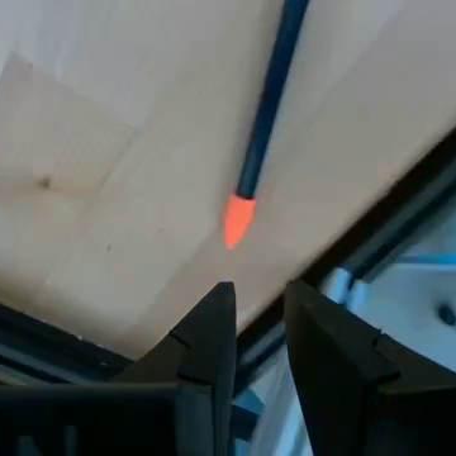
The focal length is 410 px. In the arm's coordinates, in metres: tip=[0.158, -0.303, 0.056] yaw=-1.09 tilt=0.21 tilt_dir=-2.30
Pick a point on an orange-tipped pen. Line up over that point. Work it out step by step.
Orange-tipped pen: at (238, 207)
Spot straight below the gripper: (233, 199)
Gap right in the picture ≈ 0.002 m
Gap up in the picture ≈ -0.003 m
Picture right, in the arm's axes = (cos(yaw), sin(yaw)) = (cos(-1.09), sin(-1.09)) = (0.462, -0.887)
Picture up, in the arm's axes = (-sin(yaw), cos(yaw)) = (0.887, 0.462)
Move = gap right · picture right + gap up · picture up = 0.002 · (0.462, -0.887) + (-0.003) · (0.887, 0.462) = (-0.002, -0.003) m
New position = tip + move = (0.158, -0.303) + (-0.002, -0.003) = (0.156, -0.306) m
Distance to move = √((-0.002)² + (-0.003)²) = 0.004 m
Lined up to begin with (within 0.02 m)? 0.004 < 0.02, so yes
